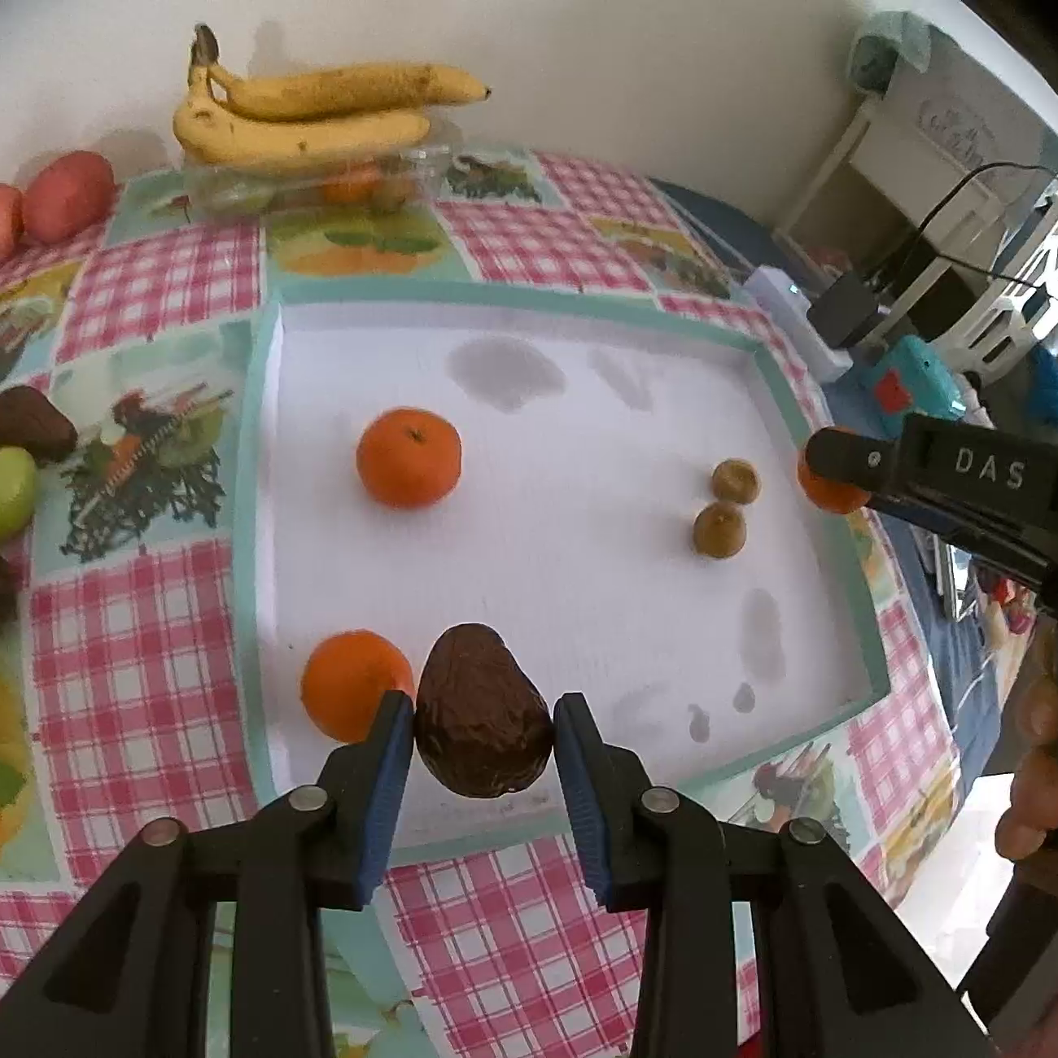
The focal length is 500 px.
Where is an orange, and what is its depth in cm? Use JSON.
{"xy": [351, 684], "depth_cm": 14.2}
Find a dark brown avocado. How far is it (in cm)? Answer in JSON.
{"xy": [482, 709], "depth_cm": 11.4}
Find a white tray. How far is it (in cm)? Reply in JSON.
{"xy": [551, 310], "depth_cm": 23.2}
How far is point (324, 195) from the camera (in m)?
0.251
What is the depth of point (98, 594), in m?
0.157
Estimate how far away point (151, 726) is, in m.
0.148
